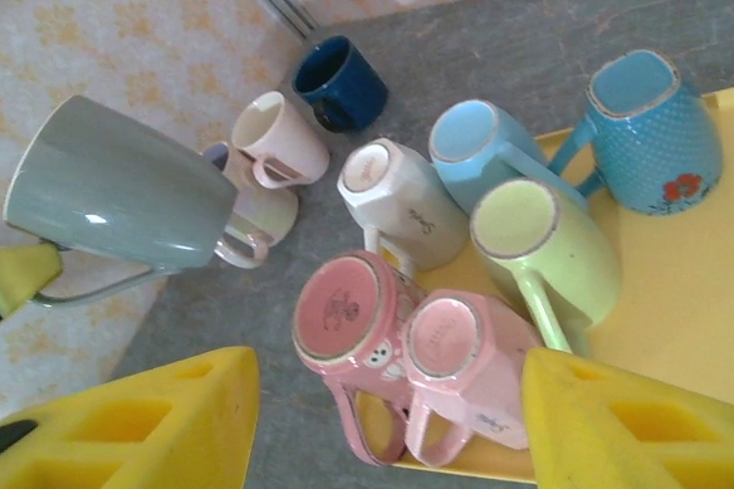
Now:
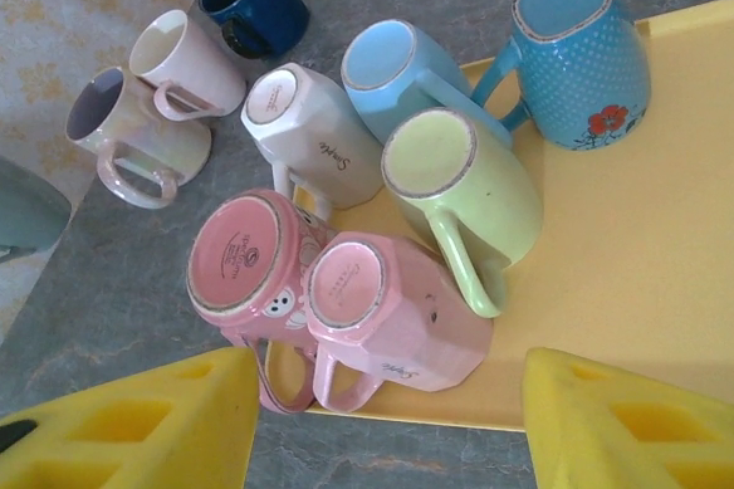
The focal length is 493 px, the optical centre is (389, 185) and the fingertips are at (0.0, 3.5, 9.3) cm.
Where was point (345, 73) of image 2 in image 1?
[432, 147]
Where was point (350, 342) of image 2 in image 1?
[448, 391]
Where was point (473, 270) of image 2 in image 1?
[559, 328]
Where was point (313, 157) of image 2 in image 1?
[402, 222]
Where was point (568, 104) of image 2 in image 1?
[643, 173]
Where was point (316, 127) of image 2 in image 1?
[405, 195]
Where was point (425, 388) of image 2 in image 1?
[513, 445]
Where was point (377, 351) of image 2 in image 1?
[474, 401]
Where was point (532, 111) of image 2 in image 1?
[606, 179]
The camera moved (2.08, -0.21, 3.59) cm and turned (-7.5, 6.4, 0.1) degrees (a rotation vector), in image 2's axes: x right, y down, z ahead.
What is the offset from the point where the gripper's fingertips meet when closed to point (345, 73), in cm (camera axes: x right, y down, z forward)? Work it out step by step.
Match in image 1: (432, 147)
Lens distortion: small
Without the rotation = (432, 147) rotated by (7.5, -6.4, -0.1) degrees = (377, 81)
Disparity in x = 377 - 345 = 32 px
Pixels from centre = 377 - 389 = -12 px
Depth = (focal length · move right - pixels from centre · move ahead) / disparity = (493 · 2.08 - (-12) · 3.59) / 32 = (1025.44 - (-43.08)) / 32 = 1068.52 / 32 = 33.4 cm
Right of the camera = (x - centre x) · depth / focal length = (345 - 389) · 33.4 / 493 = -3.0 cm
Down from the camera = (y - centre y) · depth / focal length = (73 - 185) · 33.4 / 493 = -7.6 cm
From the fingertips = (right, down, depth) - fingertips = (-3.0, -7.6, 33.4) - (0.0, 3.5, 9.3) = (-3.0, -11.1, 24.1) cm
Between the fingers? no
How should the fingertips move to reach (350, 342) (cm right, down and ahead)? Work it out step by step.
Match in image 1: (448, 391)
Lens distortion: small
Without the rotation = (448, 391) rotated by (7.5, -6.4, -0.1) degrees = (392, 318)
Disparity in x = 392 - 350 = 42 px
Pixels from centre = 392 - 389 = 3 px
Depth = (focal length · move right - pixels from centre · move ahead) / disparity = (493 · 2.08 - 3 · 3.59) / 42 = (1025.44 - 10.77) / 42 = 1014.67 / 42 = 24.2 cm
Right of the camera = (x - centre x) · depth / focal length = (350 - 389) · 24.2 / 493 = -1.9 cm
Down from the camera = (y - centre y) · depth / focal length = (342 - 185) · 24.2 / 493 = 7.7 cm
From the fingertips = (right, down, depth) - fingertips = (-1.9, 7.7, 24.2) - (0.0, 3.5, 9.3) = (-1.9, 4.2, 14.9) cm
Between the fingers? no
